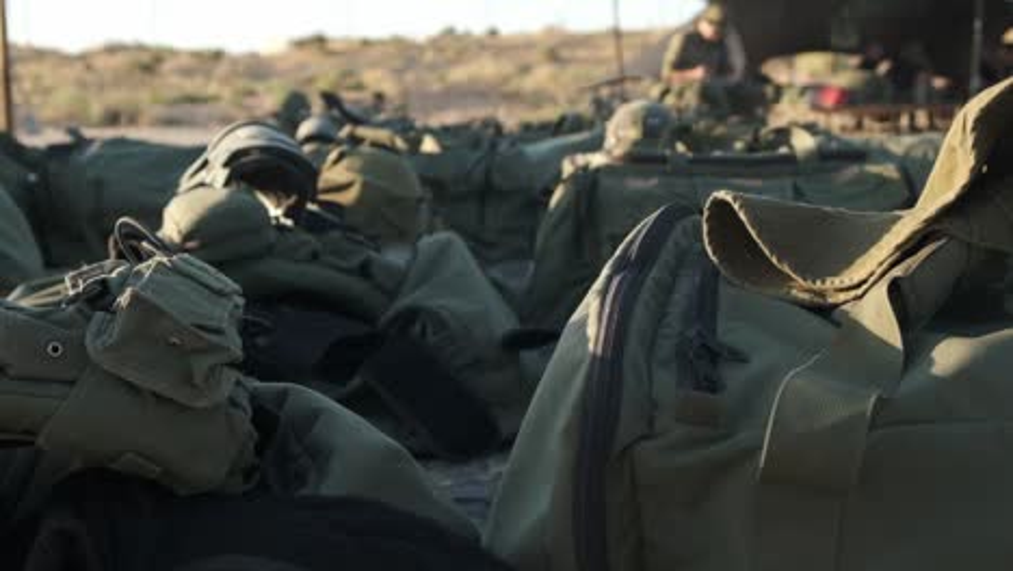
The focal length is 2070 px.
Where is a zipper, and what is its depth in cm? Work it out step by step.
Location: (704, 334)
Opposite edges: (704, 254), (704, 392)
Span in the image = 392 − 254 = 138 px
Physical span ≈ 13.0 cm
Depth = focal length × physical span / span in the image = 2070 × 13.0 / 138 = 195.0 cm
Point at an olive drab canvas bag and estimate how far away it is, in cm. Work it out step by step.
Location: (689, 184)
Opposite edges: (537, 245), (897, 163)
Span in the image = √((897 − 537)² + (245 − 163)²) = 369 px
Physical span ≈ 68.0 cm
Depth = focal length × physical span / span in the image = 2070 × 68.0 / 369 = 381.5 cm
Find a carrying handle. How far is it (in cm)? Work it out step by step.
Location: (135, 243)
Opposite edges: (111, 236), (172, 251)
Span in the image = √((172 − 111)² + (251 − 236)²) = 63 px
Physical span ≈ 7.0 cm
Depth = focal length × physical span / span in the image = 2070 × 7.0 / 63 = 230.0 cm
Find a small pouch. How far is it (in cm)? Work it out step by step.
Location: (172, 332)
Opposite edges: (96, 312), (241, 349)
Span in the image = √((241 − 96)² + (349 − 312)²) = 150 px
Physical span ≈ 13.9 cm
Depth = focal length × physical span / span in the image = 2070 × 13.9 / 150 = 191.8 cm
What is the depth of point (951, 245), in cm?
193.6
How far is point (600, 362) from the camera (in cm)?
193.4
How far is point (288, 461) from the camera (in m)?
2.12
